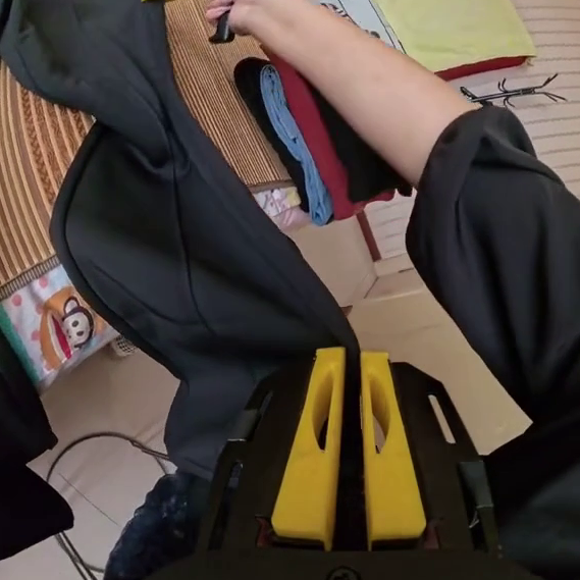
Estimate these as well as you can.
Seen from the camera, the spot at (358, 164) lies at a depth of 20.9 inches.
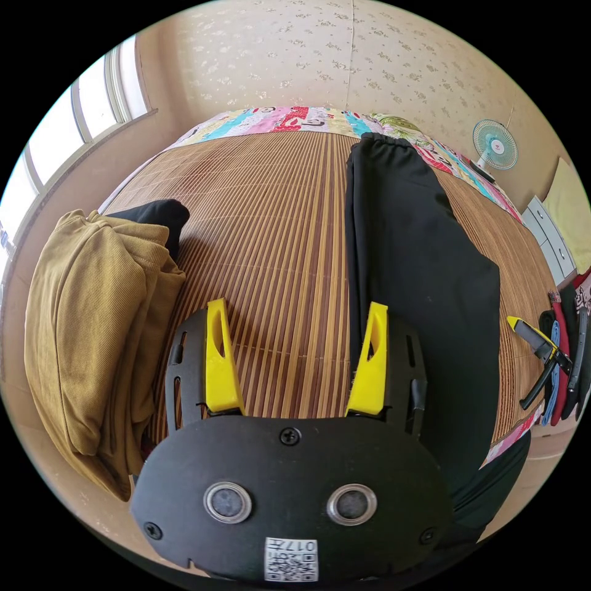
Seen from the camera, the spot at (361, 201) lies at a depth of 10.1 inches.
